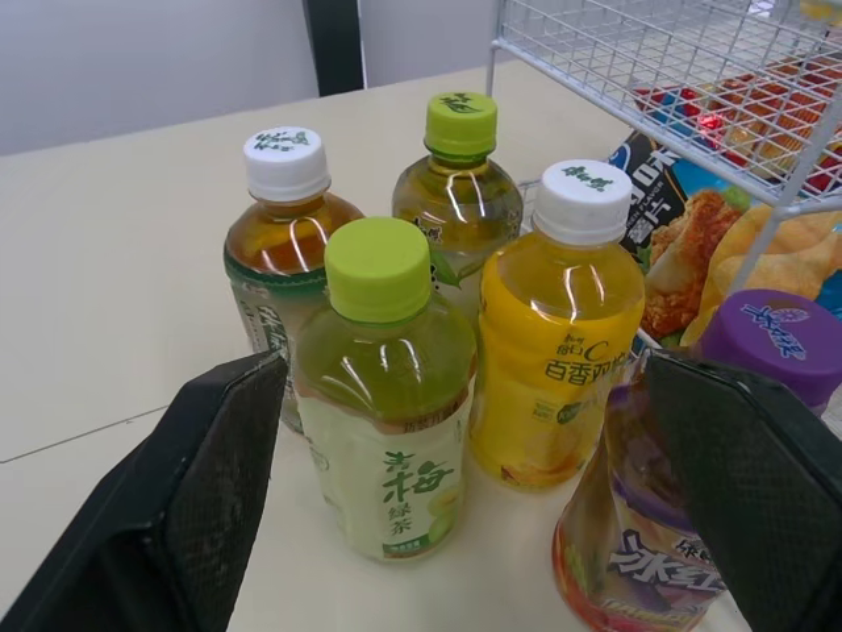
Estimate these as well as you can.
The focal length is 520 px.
**Work out how far the white cap near (284, 157) is from the camera's viewpoint. Round it.**
18 centimetres.

**Would the white cap near (284, 157) make it through a 1.3 centimetres-wide passage? Return a boolean.**
False

**Any idea how wide the bottle near (384, 365) is? Round it.**
6 centimetres.

**Jaw opening for the green cap near (375, 256)? Round it.**
3 centimetres.

